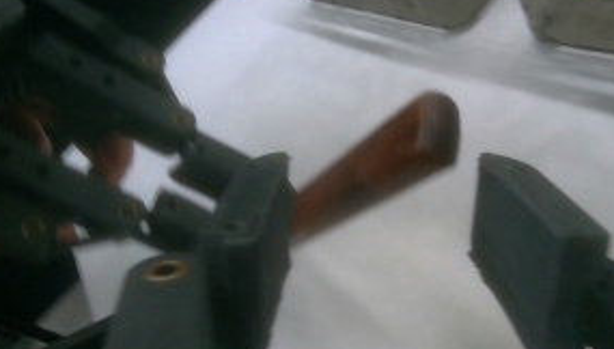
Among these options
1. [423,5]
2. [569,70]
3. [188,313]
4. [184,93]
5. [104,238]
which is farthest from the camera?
[184,93]

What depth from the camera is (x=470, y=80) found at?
20.4cm

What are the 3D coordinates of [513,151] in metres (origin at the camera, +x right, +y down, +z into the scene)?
(0.078, -0.009, 0.172)

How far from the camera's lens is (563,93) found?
172 millimetres

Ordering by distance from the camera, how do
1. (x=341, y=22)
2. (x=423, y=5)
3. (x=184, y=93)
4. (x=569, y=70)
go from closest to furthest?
(x=569, y=70), (x=423, y=5), (x=341, y=22), (x=184, y=93)

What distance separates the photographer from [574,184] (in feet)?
0.497

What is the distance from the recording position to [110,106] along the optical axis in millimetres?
149

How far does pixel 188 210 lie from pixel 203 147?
2.2 centimetres

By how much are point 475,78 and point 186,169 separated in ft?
0.429

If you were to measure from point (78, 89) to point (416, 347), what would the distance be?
0.135m

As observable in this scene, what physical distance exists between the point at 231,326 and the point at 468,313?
104mm

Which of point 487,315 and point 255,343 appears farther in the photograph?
point 487,315

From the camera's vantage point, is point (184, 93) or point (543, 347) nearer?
point (543, 347)

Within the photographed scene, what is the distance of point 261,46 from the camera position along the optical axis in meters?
0.340

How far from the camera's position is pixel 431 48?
0.760 feet

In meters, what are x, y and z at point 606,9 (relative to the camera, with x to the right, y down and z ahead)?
(0.102, -0.056, 0.150)

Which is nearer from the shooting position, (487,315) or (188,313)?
(188,313)

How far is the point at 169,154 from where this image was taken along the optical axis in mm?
158

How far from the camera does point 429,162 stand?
7.6cm

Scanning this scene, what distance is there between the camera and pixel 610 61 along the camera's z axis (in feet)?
0.547

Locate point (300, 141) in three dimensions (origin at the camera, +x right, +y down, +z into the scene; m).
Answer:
(-0.003, -0.018, 0.254)

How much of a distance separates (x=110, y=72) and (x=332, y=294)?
113mm

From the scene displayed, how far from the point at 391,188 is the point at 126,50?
0.105 meters
